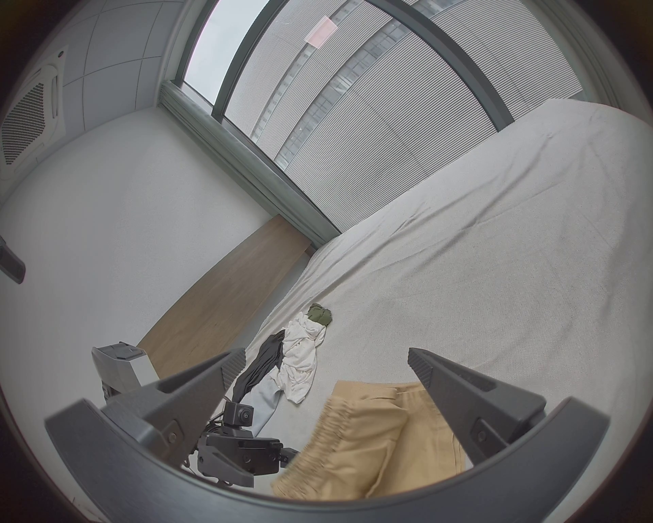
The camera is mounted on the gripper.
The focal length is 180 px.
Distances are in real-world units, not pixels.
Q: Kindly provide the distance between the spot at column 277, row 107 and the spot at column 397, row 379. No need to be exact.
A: 1.60 m
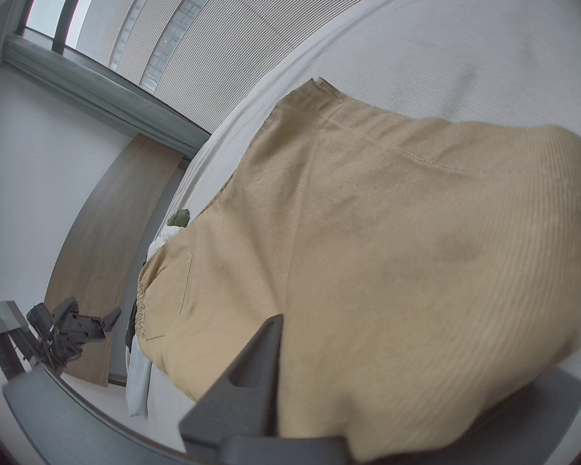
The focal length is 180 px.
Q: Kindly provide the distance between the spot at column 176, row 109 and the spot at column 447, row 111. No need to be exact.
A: 1.48 m
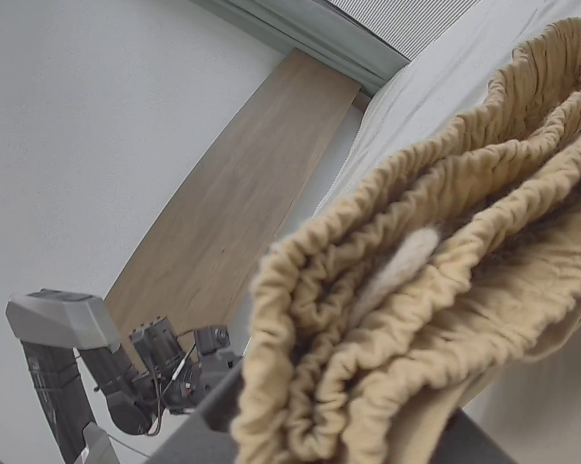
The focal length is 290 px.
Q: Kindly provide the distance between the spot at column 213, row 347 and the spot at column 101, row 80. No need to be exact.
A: 1.23 m
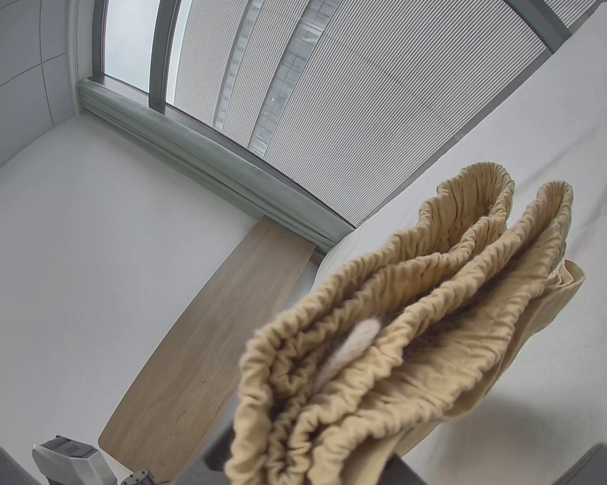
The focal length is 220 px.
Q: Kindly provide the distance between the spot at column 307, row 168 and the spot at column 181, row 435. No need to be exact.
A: 1.43 m
